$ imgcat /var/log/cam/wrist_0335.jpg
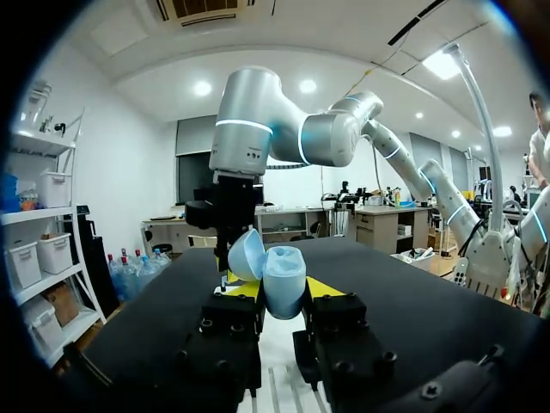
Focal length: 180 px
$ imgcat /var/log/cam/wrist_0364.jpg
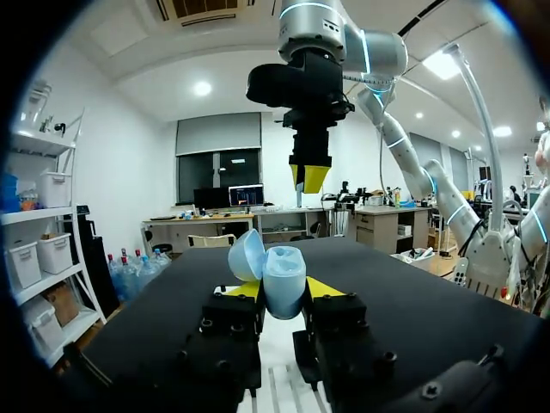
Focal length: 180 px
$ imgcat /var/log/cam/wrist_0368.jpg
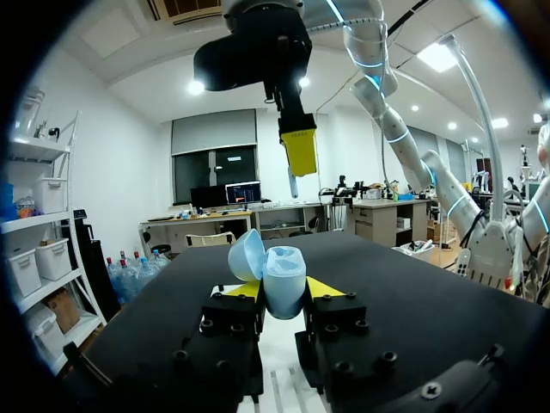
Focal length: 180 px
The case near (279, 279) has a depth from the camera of 0.10m.
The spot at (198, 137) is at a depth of 2.77m.
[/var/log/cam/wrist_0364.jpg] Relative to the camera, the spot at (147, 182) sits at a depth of 2.23m.
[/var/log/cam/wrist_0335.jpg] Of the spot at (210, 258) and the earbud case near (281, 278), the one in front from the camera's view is the earbud case near (281, 278).
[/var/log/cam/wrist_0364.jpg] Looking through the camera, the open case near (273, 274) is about 0.11m away.
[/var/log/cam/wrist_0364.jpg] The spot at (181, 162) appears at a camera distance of 2.87m.
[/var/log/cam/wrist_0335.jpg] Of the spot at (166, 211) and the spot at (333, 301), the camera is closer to the spot at (333, 301).
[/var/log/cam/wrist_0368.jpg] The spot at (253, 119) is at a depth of 2.87m.
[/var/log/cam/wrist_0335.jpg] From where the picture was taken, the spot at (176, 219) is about 2.14m away.
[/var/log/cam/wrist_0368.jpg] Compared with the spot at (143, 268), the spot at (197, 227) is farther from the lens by 1.44m.
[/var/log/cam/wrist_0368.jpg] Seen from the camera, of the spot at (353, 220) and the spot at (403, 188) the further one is the spot at (403, 188).
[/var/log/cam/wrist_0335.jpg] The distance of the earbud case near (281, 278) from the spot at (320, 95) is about 2.90m.
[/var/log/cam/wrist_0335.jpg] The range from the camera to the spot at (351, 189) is 3.01m.
